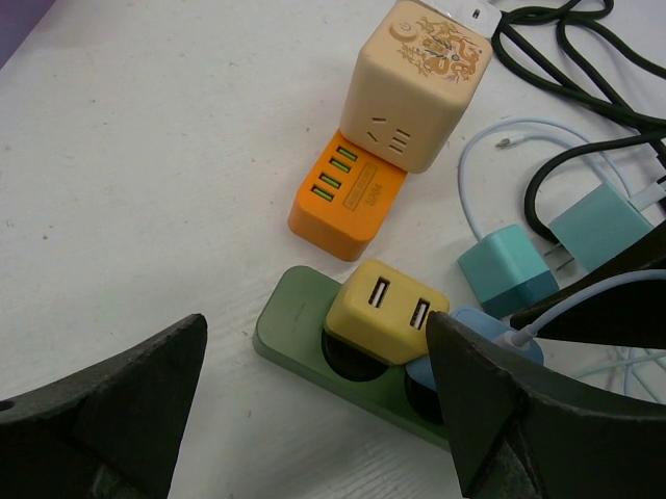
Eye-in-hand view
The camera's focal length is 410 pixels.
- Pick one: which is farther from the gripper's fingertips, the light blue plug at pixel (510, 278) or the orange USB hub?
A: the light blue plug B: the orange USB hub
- A: the light blue plug
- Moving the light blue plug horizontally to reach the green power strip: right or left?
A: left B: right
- A: left
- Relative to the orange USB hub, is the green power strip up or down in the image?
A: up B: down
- B: down
